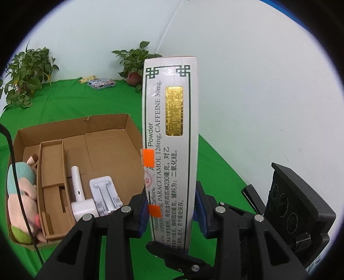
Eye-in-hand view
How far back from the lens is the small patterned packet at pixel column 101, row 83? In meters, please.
0.733 m
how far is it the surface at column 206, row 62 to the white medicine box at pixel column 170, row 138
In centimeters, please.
77.0 cm
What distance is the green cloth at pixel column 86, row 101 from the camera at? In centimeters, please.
57.4 cm
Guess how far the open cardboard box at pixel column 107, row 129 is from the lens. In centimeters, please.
47.2 cm
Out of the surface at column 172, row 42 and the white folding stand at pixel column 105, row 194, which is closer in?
the white folding stand at pixel column 105, row 194
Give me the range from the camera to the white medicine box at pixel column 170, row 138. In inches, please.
3.1 in
